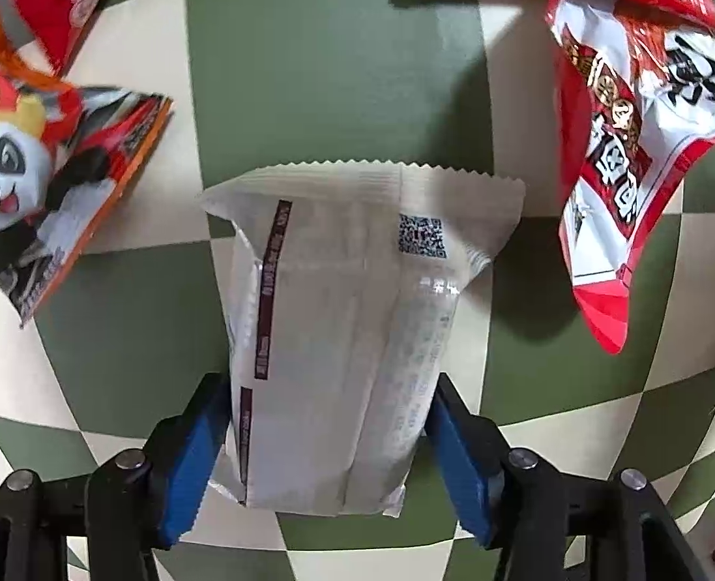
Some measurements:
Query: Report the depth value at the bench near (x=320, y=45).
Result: Its depth is about 9.5 cm.
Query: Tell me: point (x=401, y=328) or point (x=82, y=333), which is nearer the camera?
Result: Point (x=401, y=328), it seems.
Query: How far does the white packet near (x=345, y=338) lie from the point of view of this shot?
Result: 10.4 cm.
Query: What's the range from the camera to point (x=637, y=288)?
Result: Its depth is about 12.8 cm.
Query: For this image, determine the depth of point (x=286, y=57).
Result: I'd estimate 9.5 cm.
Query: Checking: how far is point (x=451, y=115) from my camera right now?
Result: Maybe 10.4 cm.
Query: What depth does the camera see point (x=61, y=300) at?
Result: It's 11.9 cm away.
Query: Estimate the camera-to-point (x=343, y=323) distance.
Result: About 10.3 cm.
